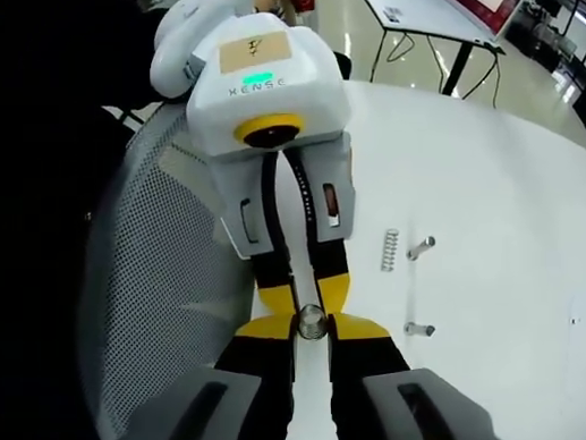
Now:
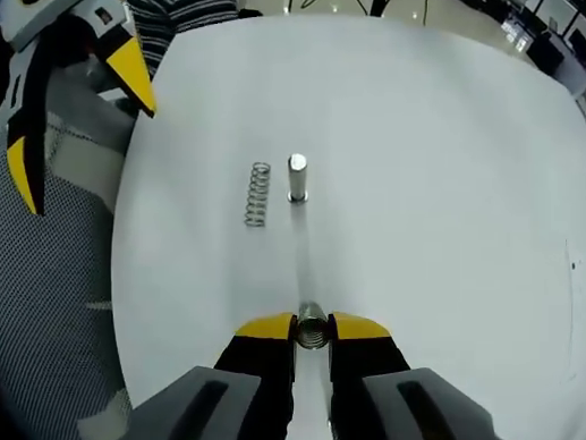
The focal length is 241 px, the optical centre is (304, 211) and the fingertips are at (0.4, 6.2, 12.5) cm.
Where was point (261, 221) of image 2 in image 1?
[392, 269]
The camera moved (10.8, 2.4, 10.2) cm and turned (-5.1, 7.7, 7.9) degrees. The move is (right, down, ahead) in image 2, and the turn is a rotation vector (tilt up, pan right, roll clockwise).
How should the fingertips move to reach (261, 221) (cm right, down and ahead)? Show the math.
Match in image 1: (392, 269)
Lens distortion: too large to triangulate
Estimated depth ≈ 18.7 cm
Right of the camera = (x - centre x) * depth / focal length = (261 - 304) * 18.7 / 241 = -3.3 cm
Down from the camera = (y - centre y) * depth / focal length = (221 - 211) * 18.7 / 241 = 0.8 cm
From the fingertips = (right, down, depth) - fingertips = (-3.3, 0.8, 18.7) - (0.4, 6.2, 12.5) = (-3.7, -5.4, 6.2) cm
Between the fingers? no
